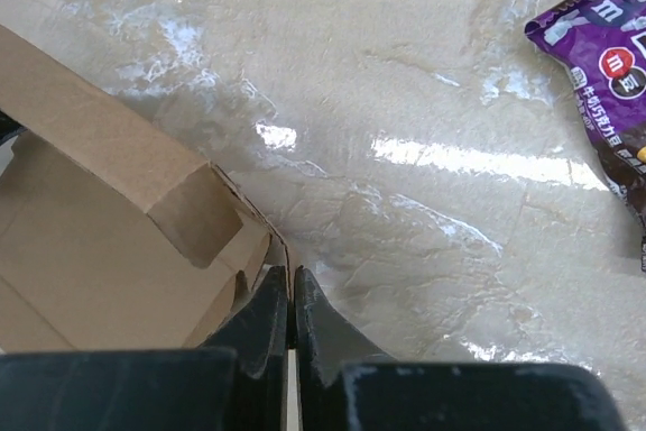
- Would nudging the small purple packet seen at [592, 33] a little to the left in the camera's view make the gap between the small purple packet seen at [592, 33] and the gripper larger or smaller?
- smaller
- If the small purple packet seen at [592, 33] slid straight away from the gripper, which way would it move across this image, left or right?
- right
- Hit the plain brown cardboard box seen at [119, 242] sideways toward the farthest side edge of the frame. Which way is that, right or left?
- right
